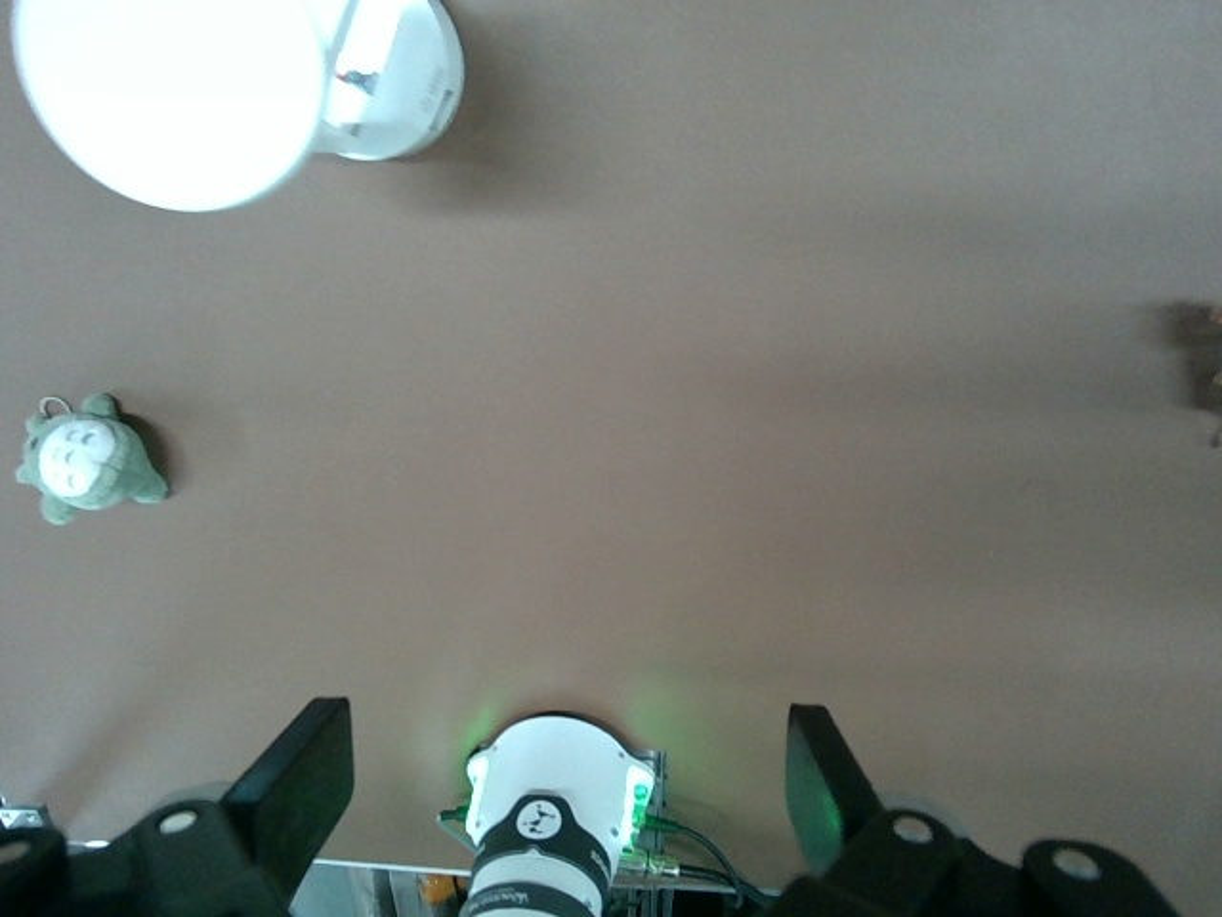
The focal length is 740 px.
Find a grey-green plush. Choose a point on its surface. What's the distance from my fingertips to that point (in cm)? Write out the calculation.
Where the fingertips would meet: pixel (570, 746), depth: about 16.4 cm
Grey-green plush: pixel (88, 467), depth: about 57.1 cm
Forward = object depth - fingertip depth = 57.1 - 16.4 = 40.7 cm
Right of the fingertips: about -40.1 cm
Down from the fingertips: about -6.2 cm
Total distance = sqrt(forward^2 + right^2 + down^2) = sqrt(40.7^2 + (-40.1)^2 + (-6.2)^2) = 57.5 cm
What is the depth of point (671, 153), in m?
0.501
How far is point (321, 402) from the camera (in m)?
0.599
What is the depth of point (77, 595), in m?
0.705
